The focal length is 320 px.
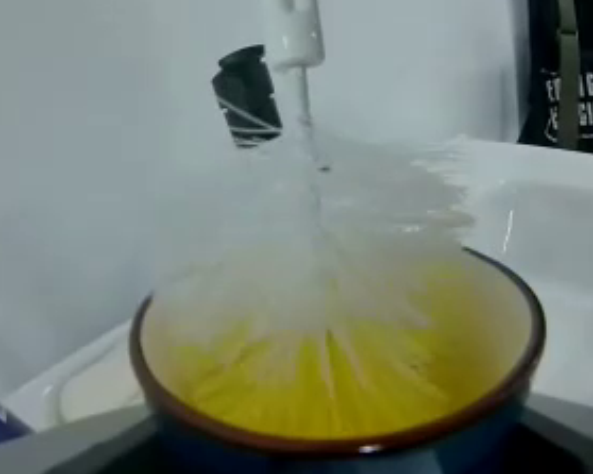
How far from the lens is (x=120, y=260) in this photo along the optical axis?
0.305m

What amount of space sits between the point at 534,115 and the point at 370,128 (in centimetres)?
35.4

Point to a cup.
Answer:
[339,364]

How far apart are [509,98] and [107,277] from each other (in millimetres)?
690

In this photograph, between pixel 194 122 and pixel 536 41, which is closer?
pixel 194 122

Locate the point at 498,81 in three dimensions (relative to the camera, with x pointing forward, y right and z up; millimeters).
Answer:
(476, 360, 283)

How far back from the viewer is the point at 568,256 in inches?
11.29

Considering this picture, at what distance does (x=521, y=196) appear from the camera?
0.326m

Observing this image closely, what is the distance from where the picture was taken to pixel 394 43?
14.66 inches

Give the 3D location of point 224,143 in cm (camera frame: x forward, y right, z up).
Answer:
(31.9, -7.5, 9.5)

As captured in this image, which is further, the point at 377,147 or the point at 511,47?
the point at 511,47

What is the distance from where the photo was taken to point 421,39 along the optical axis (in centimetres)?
38.8

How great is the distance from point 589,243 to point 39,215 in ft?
1.831

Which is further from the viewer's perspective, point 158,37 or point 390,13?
point 390,13

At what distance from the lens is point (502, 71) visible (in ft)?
1.544

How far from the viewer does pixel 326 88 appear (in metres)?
0.351

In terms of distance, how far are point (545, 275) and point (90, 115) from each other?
0.497 meters

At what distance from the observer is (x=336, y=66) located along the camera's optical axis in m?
0.348
